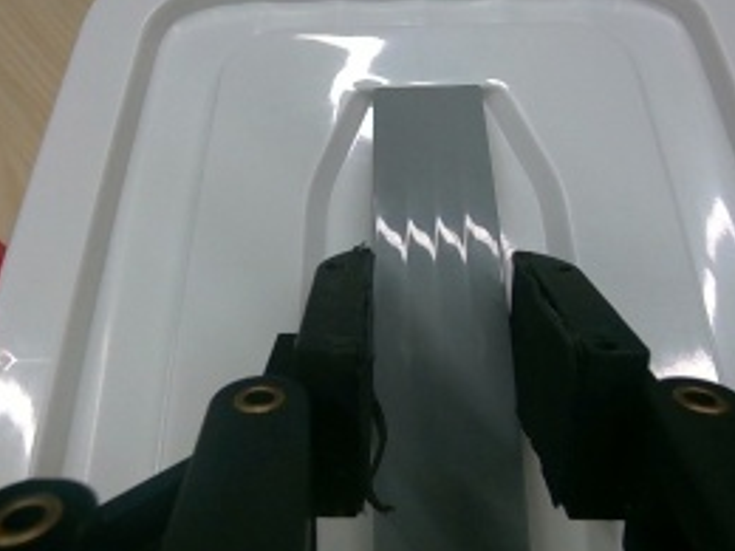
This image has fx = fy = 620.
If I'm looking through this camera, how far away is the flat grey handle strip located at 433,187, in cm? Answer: 14.0 cm
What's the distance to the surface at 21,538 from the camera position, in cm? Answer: 5.6 cm
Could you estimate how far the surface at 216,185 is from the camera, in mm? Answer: 176 mm
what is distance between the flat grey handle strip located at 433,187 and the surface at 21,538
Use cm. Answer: 10.5 cm
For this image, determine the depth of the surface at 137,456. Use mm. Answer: 134 mm
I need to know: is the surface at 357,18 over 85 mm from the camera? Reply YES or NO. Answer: YES
